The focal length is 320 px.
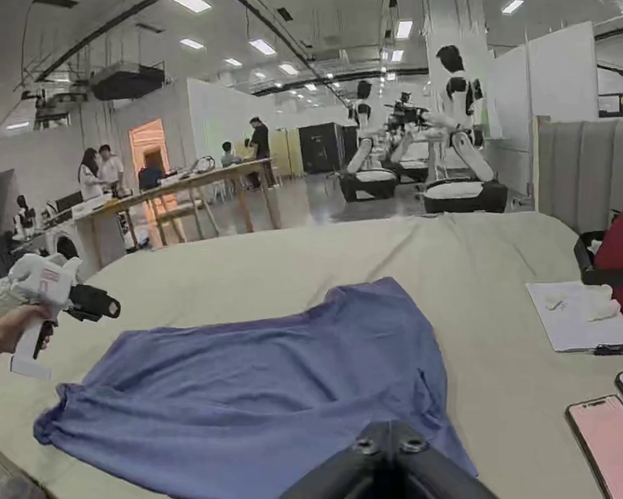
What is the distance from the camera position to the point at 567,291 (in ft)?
1.439

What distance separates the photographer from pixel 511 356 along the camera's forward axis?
34.9cm

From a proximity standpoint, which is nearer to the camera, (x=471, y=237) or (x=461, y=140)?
(x=471, y=237)

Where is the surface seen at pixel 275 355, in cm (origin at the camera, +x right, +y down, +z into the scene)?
(-5.9, 15.7, 46.5)

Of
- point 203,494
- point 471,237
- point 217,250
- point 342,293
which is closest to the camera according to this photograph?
point 203,494

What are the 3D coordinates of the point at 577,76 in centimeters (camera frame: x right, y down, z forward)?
(200.7, -154.6, 170.1)

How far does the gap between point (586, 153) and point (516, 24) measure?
345.26 inches

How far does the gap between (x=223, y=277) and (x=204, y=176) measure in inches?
56.76

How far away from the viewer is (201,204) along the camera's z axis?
350.9cm

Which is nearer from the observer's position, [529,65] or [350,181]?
[529,65]

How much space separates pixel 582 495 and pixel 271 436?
13.10 inches

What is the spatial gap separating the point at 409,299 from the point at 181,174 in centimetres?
237.5

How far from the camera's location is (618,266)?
0.360m

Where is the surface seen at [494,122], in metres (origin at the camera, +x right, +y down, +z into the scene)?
(1.933, -1.493, 2.946)

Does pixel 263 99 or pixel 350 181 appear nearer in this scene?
pixel 350 181

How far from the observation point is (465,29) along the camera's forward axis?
14.731ft

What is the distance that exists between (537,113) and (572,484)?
3.388 meters

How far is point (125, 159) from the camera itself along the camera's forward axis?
23.428ft

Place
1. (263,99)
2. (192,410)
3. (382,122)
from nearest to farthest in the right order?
1. (192,410)
2. (382,122)
3. (263,99)

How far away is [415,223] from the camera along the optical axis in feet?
3.419

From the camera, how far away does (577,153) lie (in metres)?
0.642

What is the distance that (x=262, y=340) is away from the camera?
1.671ft

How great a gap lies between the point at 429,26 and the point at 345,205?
13.344 feet
